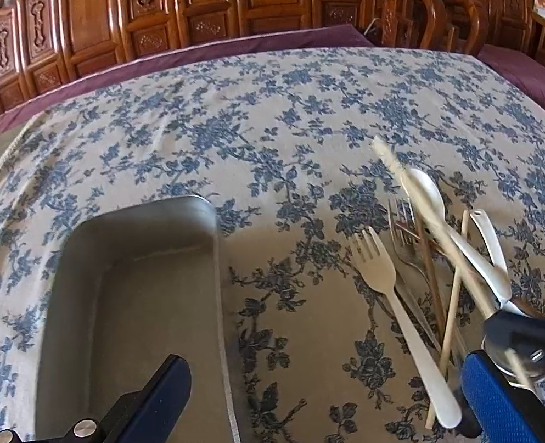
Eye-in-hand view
* **the surface at 66,280 to the surface at 391,290 straight line (cm):** 23.3
* **the surface at 400,124 to the surface at 102,279 straight line (cm):** 36.1
* **the surface at 226,327 to the surface at 146,31 straight line (cm):** 126.6
* **sensor-to-surface at 66,280 distance (cm):** 20.6
* **the surface at 102,279 depth (from camera) (cm):** 25.2
